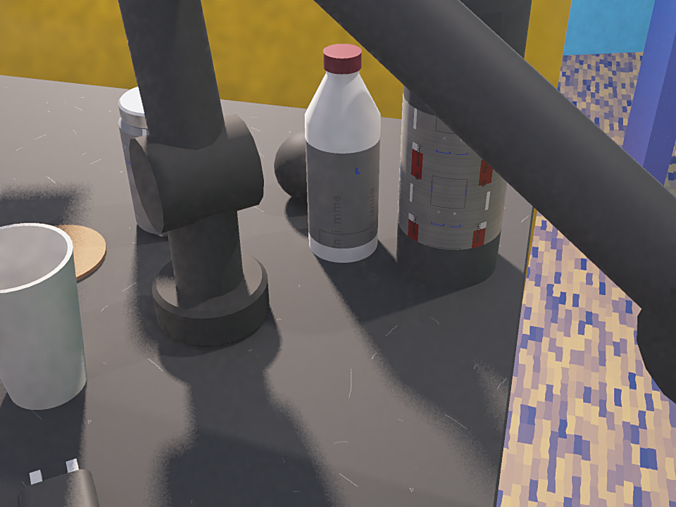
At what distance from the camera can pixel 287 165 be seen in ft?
2.431

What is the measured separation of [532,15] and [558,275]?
133.0 cm

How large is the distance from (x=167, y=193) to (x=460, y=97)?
21.6 cm

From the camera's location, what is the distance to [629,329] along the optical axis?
201.4cm

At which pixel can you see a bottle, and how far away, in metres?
(342, 160), 0.639 metres

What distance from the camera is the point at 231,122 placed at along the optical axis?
55.8cm

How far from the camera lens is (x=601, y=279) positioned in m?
2.184

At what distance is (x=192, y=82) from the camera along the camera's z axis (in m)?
0.525

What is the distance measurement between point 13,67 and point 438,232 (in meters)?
0.858

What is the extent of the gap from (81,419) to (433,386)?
24.8 centimetres

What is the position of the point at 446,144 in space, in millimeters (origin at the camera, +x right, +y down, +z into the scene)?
(80, -81, 590)

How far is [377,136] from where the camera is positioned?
2.117 feet

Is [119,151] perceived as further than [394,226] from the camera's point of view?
Yes

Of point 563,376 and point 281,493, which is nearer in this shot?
point 281,493

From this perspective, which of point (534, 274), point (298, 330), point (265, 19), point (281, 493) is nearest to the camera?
point (281, 493)

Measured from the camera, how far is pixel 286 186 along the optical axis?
0.752m

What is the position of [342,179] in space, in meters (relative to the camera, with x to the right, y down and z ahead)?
(0.004, -0.060, 0.649)

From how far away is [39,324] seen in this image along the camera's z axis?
0.510m
